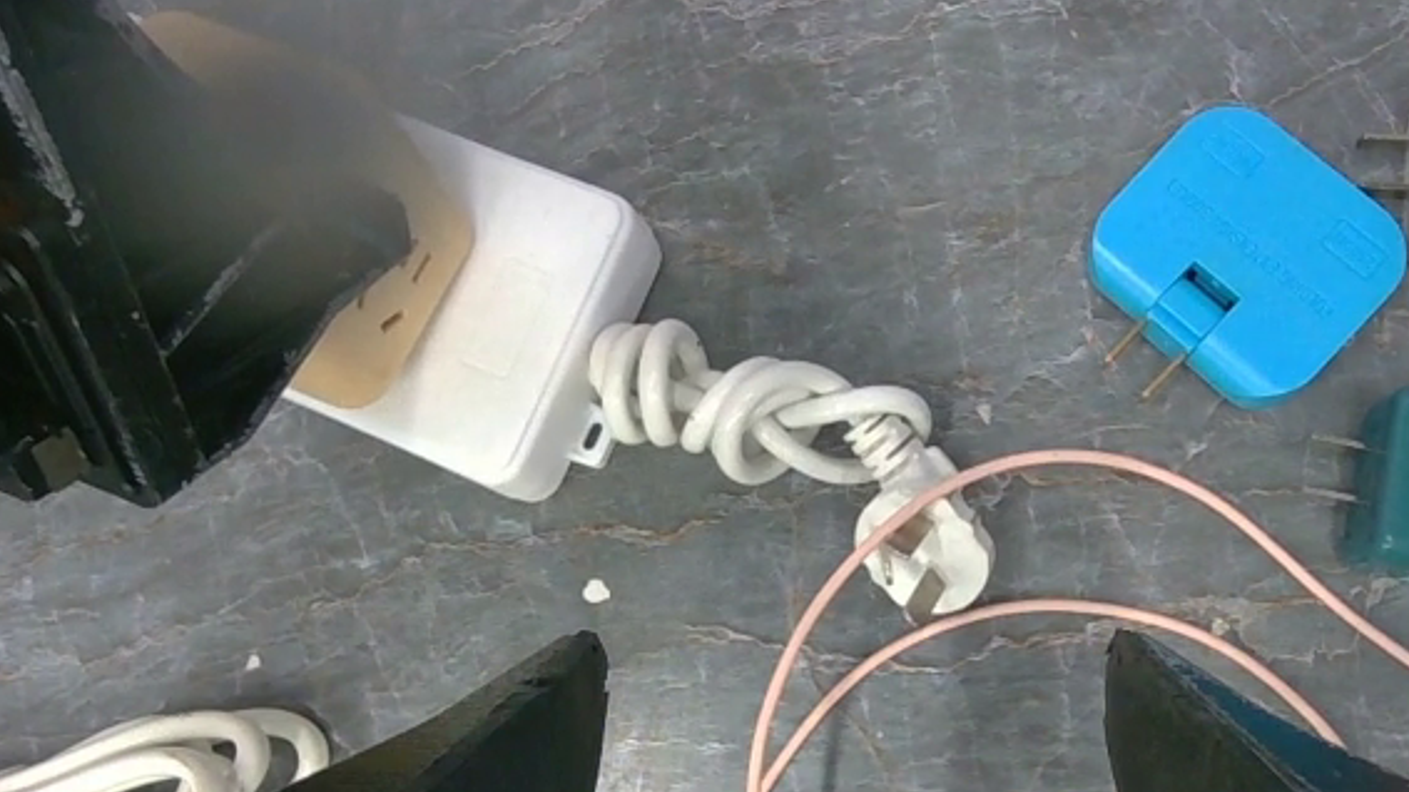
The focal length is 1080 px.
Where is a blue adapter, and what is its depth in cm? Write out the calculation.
Location: (1245, 250)
Edges: (1144, 168), (1344, 347)
Size in the image = √((1344 - 1144)² + (347 - 168)²) = 268 px
Actual size ≈ 6.5 cm
Depth = focal length × actual size / size in the image = 1080 × 6.5 / 268 = 26.2 cm
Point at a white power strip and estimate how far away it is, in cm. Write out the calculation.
Location: (491, 412)
Edges: (431, 463), (555, 175)
Size in the image = √((555 - 431)² + (463 - 175)²) = 314 px
Actual size ≈ 7.7 cm
Depth = focal length × actual size / size in the image = 1080 × 7.7 / 314 = 26.5 cm
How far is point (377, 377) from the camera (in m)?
0.251
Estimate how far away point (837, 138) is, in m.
0.291
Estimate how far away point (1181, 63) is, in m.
0.283
